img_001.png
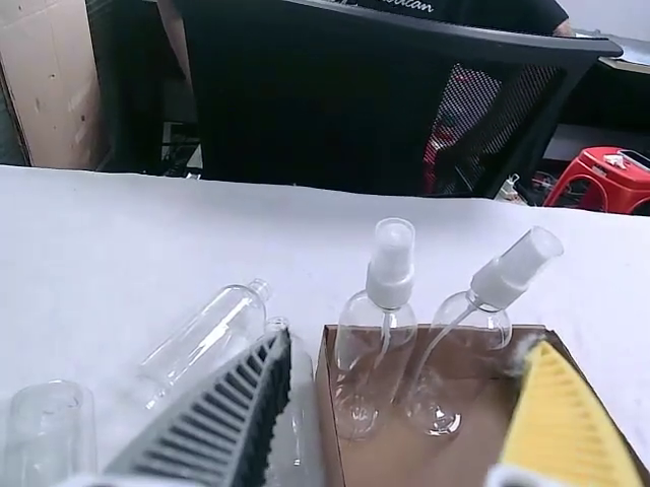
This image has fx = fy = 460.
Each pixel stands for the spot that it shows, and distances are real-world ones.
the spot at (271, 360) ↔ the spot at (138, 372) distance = 18.3 centimetres
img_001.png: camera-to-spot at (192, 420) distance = 8.7 centimetres
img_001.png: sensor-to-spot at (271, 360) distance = 10.4 centimetres
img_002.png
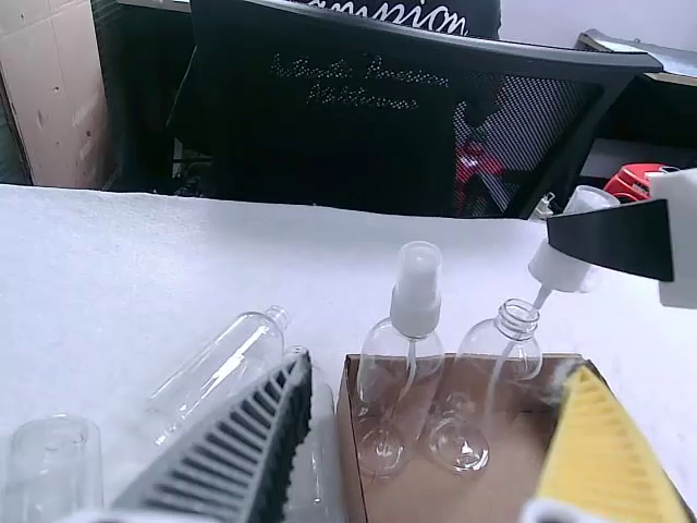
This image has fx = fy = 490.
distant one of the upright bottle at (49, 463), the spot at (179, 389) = the spot at (179, 389)
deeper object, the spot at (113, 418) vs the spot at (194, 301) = the spot at (194, 301)
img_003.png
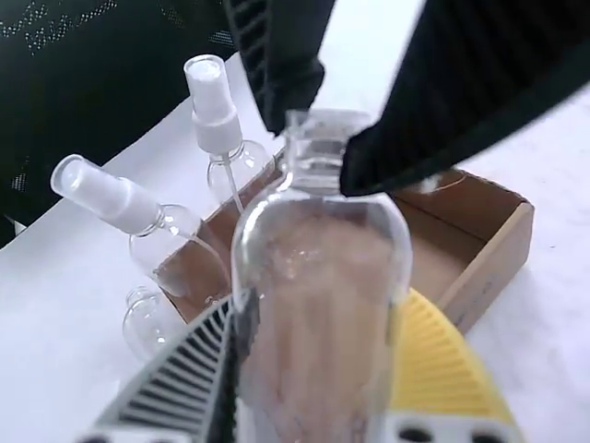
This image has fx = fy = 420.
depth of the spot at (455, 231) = 24.9 centimetres
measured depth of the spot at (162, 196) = 32.0 centimetres
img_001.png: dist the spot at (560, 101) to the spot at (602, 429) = 47.5 centimetres
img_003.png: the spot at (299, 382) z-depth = 9.5 centimetres
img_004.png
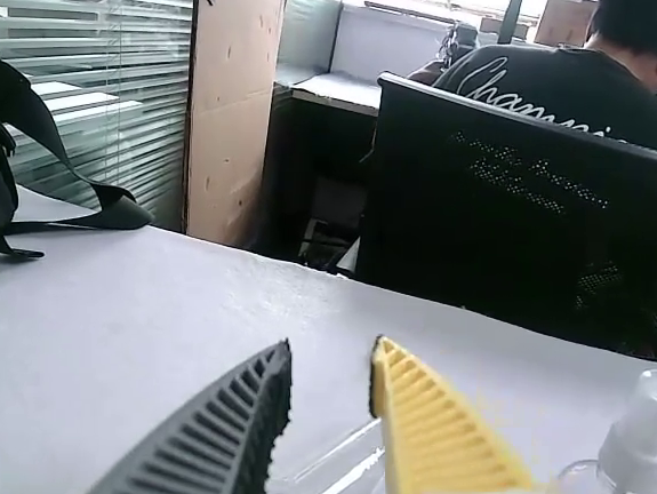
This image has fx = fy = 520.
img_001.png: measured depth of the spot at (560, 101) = 48.9 centimetres
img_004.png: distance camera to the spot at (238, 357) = 30.5 centimetres
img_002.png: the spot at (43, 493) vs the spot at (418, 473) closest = the spot at (43, 493)
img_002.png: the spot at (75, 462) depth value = 23.2 centimetres
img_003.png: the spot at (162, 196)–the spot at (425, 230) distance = 19.3 centimetres
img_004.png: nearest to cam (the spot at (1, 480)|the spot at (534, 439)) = the spot at (1, 480)
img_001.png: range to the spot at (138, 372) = 25.7 centimetres
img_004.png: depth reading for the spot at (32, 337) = 28.0 centimetres
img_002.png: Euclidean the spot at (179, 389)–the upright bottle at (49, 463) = 6.6 centimetres
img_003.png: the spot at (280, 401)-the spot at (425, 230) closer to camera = the spot at (280, 401)
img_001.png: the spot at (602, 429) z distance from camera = 9.8 centimetres
